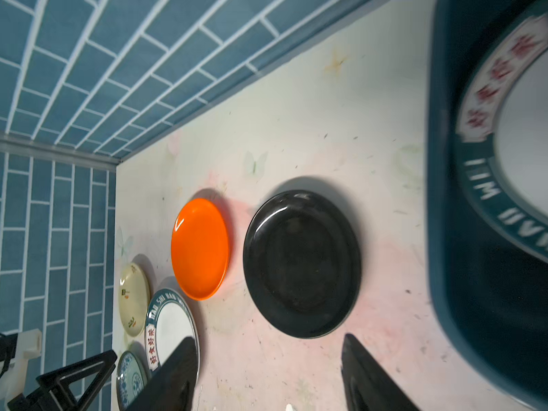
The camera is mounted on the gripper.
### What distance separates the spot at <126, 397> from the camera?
19.5 in

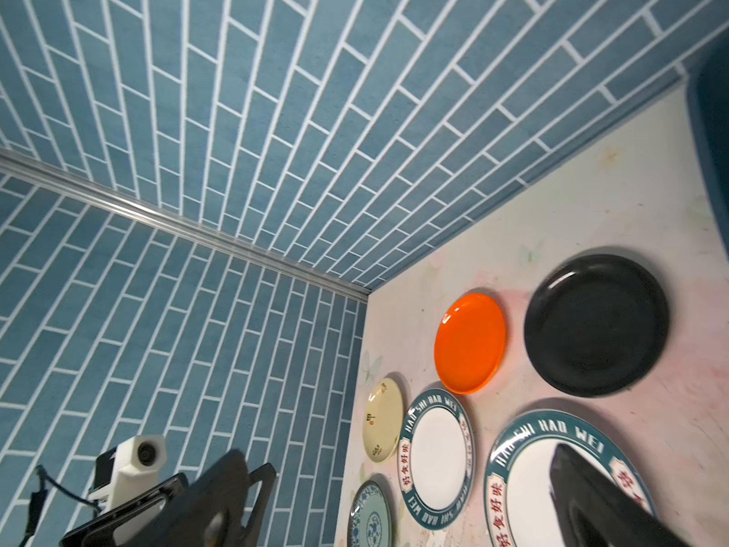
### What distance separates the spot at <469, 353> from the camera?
18.6 in

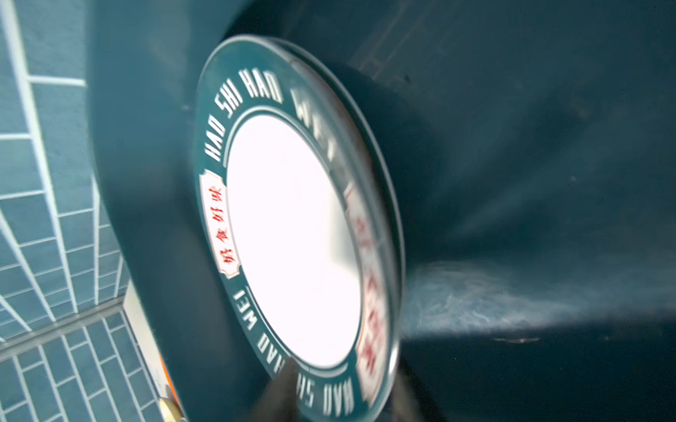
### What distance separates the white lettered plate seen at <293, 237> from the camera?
5.6 in

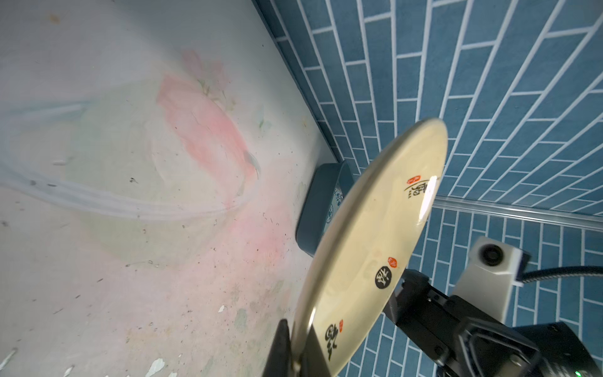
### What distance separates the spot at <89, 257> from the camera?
7.2 in

